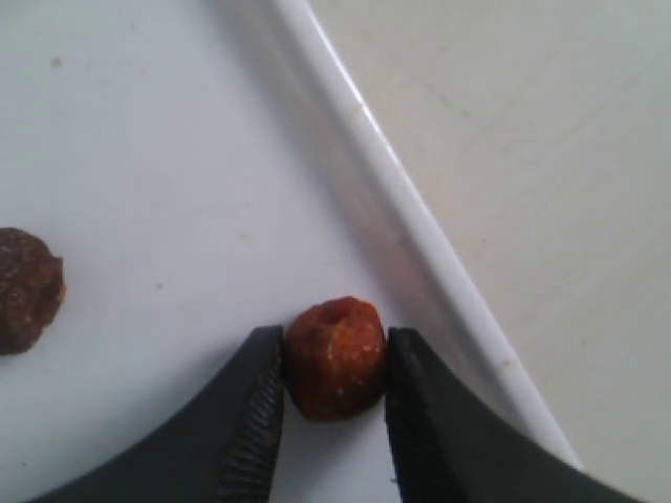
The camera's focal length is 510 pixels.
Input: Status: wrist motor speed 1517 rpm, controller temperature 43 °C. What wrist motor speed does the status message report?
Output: The wrist motor speed is 1517 rpm.
Input: How far is the white tray at pixel (399, 200) from where the picture was taken?
Output: Somewhere near 4.8 in.
Input: Is the spot at (206, 36) or is the spot at (135, 451) the farther one from the camera?
Output: Looks like the spot at (206, 36).
Input: What distance is the spot at (259, 195) from the camera at?
Output: Depth: 4.7 in.
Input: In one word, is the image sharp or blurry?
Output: Blurry
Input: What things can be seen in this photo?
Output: Two reddish-brown lumps, a white tray, dark gripper fingers
Input: Checking: how far is the spot at (185, 153) from my camera right now?
Output: Depth: 4.6 in.
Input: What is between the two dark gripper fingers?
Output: A round reddish-brown lump
